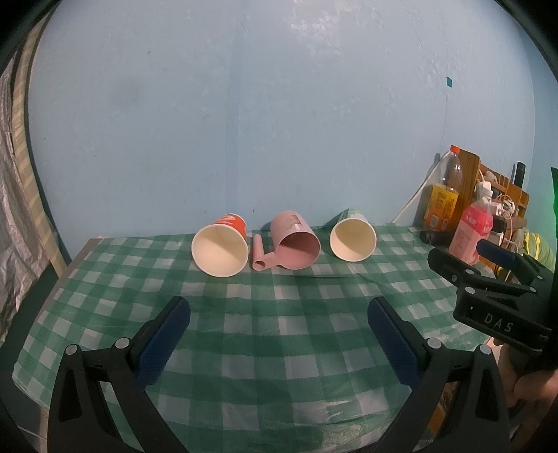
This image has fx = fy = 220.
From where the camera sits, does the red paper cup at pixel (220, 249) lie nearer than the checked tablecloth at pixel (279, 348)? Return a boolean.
False
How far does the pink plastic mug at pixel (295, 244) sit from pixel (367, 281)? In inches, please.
Around 6 in.
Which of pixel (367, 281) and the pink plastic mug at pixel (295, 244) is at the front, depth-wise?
Pixel (367, 281).
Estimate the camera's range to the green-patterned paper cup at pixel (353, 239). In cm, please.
Around 41 cm.
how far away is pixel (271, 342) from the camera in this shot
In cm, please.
Around 24 cm.
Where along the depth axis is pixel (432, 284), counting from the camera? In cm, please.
Around 33 cm.
